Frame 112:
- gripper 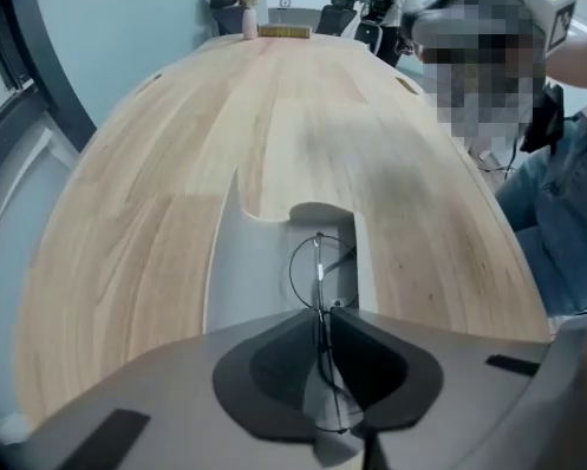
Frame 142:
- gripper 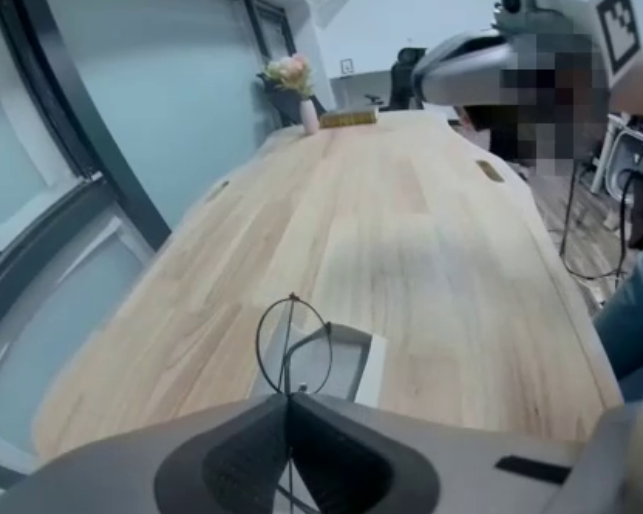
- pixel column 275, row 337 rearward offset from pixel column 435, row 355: 1.6 inches.
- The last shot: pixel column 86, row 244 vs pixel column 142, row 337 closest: Pixel column 142, row 337.
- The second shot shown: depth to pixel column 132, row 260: 25.5 inches.
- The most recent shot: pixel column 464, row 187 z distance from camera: 15.8 inches.
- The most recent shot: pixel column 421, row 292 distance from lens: 9.8 inches.
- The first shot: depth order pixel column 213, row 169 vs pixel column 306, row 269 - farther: Pixel column 213, row 169.
